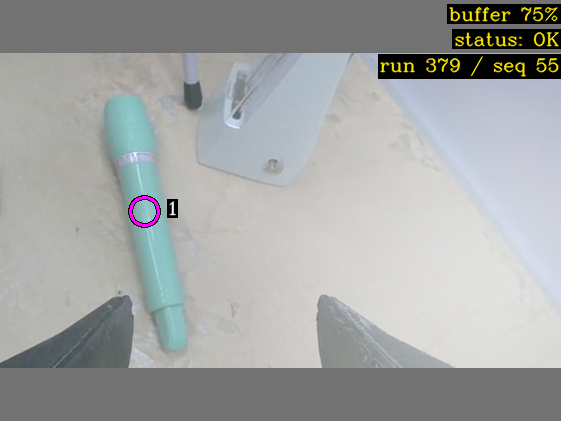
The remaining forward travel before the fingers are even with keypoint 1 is 22cm.
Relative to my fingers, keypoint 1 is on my left.
